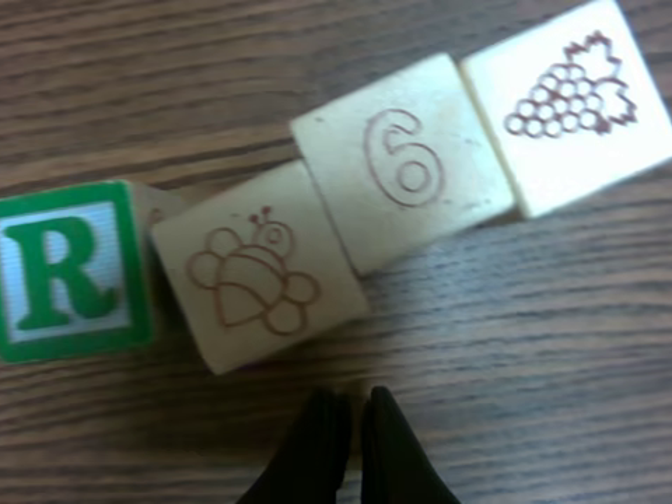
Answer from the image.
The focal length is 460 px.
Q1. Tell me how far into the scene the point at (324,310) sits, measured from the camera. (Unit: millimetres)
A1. 79

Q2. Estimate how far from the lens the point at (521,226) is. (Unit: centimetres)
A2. 10.7

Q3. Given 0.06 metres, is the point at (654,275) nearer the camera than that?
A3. No.

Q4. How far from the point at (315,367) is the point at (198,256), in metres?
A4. 0.045

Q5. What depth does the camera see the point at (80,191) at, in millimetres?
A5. 81

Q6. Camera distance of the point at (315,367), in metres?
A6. 0.110

